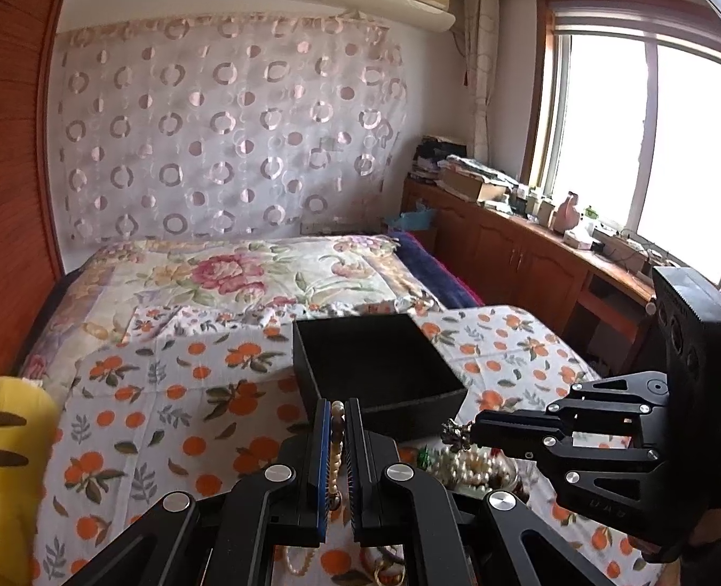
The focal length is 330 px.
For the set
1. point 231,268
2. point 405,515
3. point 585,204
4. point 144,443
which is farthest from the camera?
point 585,204

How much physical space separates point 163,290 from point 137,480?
0.903m

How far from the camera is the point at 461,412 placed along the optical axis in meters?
0.312

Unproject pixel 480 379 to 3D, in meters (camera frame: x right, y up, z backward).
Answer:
(0.143, -0.099, -0.363)

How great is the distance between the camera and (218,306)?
0.922 meters

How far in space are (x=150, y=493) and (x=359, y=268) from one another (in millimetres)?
1132

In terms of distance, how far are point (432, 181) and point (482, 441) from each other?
2198 mm

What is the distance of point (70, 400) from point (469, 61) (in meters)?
2.562

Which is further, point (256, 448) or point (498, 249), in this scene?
point (498, 249)

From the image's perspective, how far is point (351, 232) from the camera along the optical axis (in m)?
2.309

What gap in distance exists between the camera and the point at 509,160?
6.297 ft

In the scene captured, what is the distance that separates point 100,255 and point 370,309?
1106 millimetres

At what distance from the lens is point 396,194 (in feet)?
7.666

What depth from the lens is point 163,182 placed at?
166.4cm

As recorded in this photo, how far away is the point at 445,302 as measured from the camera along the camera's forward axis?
1.132 meters

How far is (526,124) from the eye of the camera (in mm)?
1717

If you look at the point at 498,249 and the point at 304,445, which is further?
the point at 498,249

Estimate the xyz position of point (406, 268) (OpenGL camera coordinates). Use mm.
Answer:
(189, 101, -1346)

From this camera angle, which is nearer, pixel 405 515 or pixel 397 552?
pixel 405 515

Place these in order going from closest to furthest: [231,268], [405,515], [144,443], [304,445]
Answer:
[405,515] → [304,445] → [144,443] → [231,268]

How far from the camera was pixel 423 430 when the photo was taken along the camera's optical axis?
0.881ft

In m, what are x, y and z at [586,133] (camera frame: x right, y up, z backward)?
(1.365, 0.995, -1.461)

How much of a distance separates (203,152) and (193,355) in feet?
5.958
